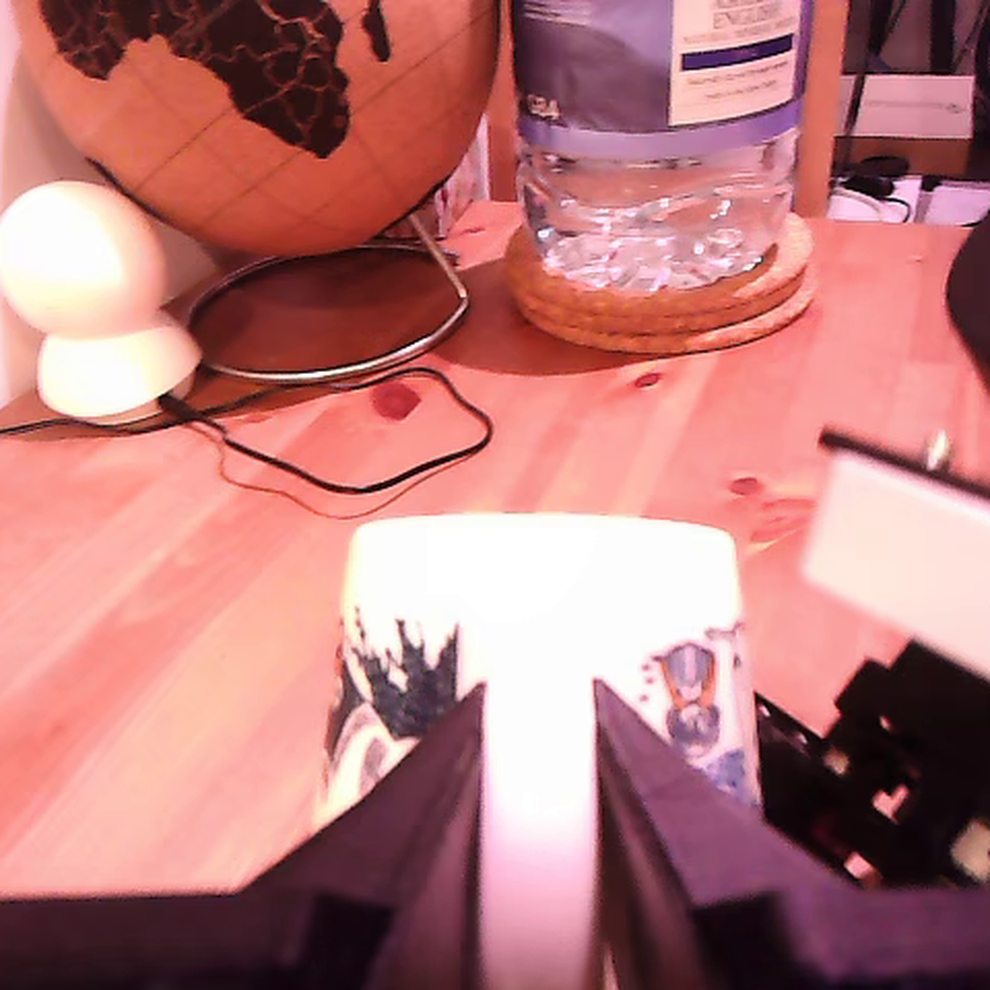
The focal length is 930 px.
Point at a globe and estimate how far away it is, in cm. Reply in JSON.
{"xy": [265, 102], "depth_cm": 42.6}
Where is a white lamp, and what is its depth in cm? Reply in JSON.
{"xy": [93, 289], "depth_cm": 46.7}
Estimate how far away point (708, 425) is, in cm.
46.8
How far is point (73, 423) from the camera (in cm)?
51.9
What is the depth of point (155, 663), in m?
0.362
